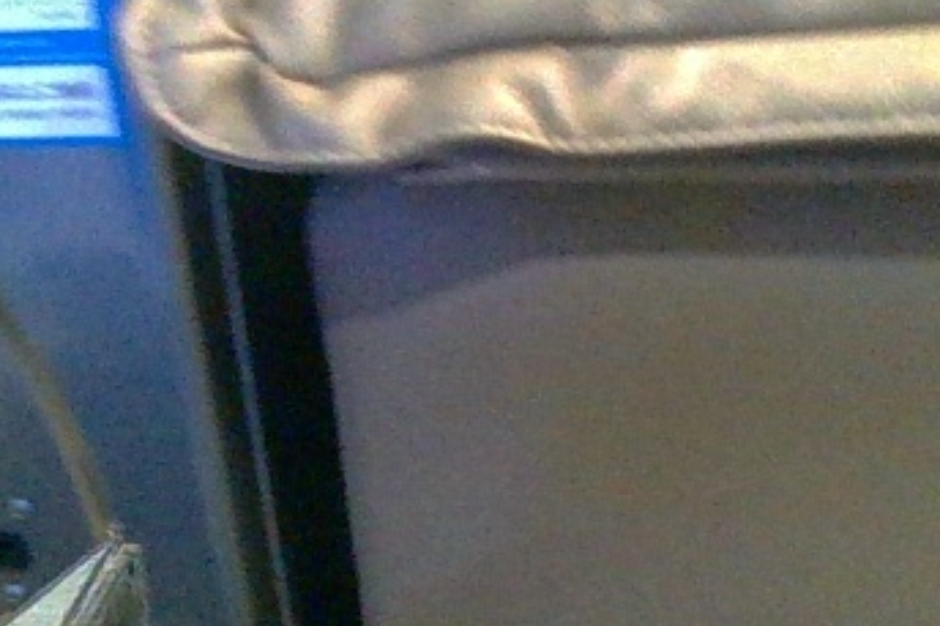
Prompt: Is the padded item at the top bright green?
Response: No, the padded item at the top is beige.

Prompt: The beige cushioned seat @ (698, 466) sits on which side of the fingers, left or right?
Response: right

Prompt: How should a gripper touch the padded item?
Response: Press it gently with smooth, padded fingers so the soft covering isn't scratched or torn.

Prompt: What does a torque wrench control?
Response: How tightly a bolt is turned

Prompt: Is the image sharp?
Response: No, it is blurry and grainy.

